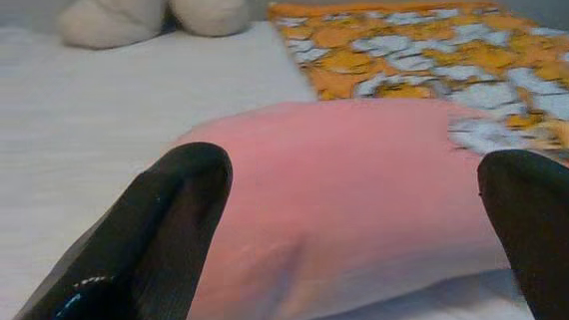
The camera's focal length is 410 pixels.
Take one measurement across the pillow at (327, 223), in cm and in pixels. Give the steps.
Actual size ≈ 19.1 cm
Edges: (303, 103), (345, 310)
Size in the image = √((345 − 303)² + (310 − 103)²) = 211 px
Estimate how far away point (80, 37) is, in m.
0.986
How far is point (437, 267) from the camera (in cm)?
31.8
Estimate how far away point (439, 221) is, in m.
0.308
